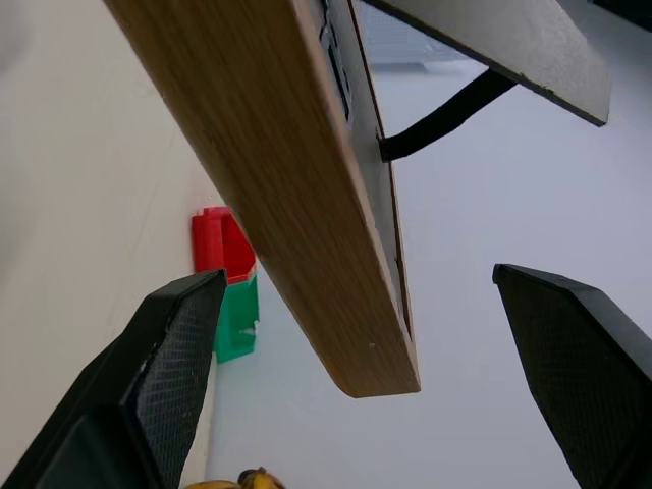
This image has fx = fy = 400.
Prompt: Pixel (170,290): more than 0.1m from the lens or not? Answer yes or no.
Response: no

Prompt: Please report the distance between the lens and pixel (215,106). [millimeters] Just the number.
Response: 71

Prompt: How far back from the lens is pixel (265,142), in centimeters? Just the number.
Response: 8

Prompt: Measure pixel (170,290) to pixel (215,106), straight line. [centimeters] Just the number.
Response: 4

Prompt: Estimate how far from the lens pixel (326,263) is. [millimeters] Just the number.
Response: 95

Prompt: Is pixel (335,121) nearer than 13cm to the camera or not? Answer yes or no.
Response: yes

